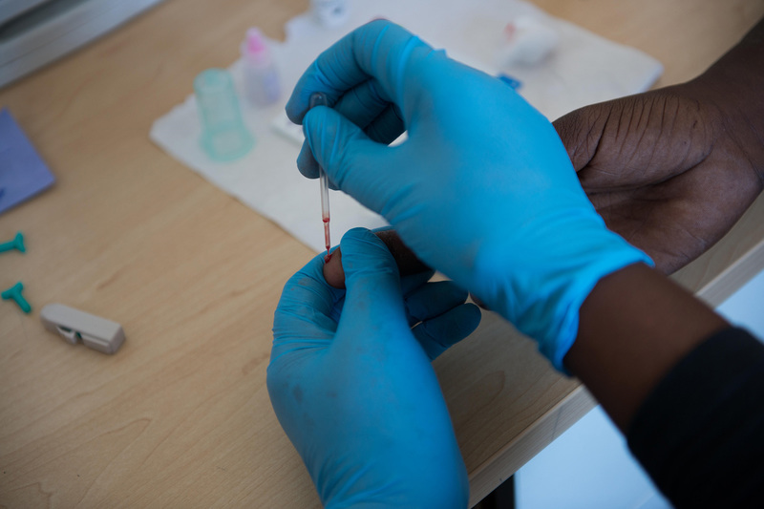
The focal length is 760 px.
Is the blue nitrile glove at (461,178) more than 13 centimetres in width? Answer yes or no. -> no
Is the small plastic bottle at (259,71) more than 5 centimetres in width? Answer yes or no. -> no
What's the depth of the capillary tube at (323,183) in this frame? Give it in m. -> 0.424
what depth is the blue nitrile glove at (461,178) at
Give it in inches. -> 13.7
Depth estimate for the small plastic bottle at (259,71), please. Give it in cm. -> 55.6
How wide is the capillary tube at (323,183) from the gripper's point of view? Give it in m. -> 0.004
